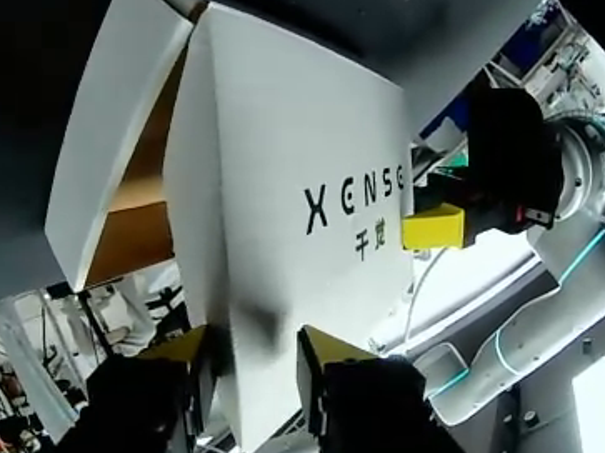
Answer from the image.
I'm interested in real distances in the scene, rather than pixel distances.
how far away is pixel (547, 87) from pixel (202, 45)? 491.6 cm
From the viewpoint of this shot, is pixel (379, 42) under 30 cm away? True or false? true
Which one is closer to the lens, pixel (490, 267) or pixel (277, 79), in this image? pixel (277, 79)
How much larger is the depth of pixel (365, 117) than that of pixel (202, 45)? 9.5 cm
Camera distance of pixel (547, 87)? 343.2 cm
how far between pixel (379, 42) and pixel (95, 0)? 20.8 cm
